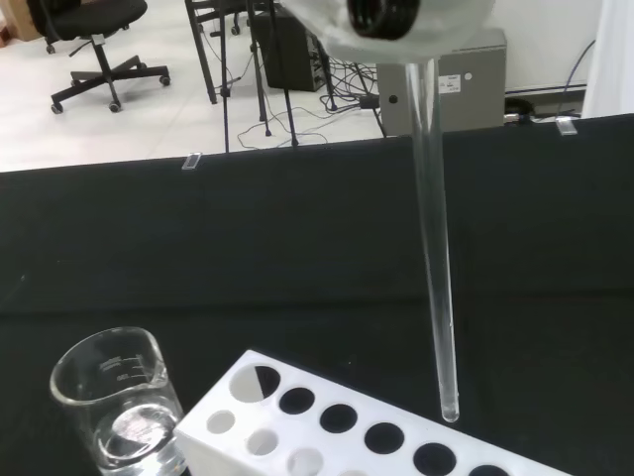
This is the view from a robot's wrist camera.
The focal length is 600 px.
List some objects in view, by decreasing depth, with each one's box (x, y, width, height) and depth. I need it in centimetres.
1. gray metal box: [377, 29, 129, 107], 214.5 cm
2. glass beaker: [50, 327, 135, 149], 43.6 cm
3. white test tube rack: [175, 351, 390, 125], 34.6 cm

